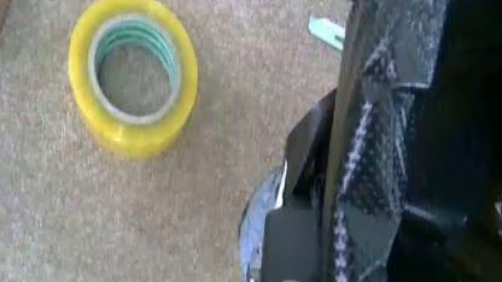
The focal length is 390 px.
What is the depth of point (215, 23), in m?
0.476
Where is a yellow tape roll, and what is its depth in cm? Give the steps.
Position in the image: (118, 19)
Opposite edges: (69, 75), (197, 75)
Size in pixels = 197 - 69 = 128 px
Real size ≈ 12.1 cm
Depth = focal length · real size / size in pixels = 390 · 12.1 / 128 = 36.9 cm
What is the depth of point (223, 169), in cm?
45.9
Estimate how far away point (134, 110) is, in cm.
42.1
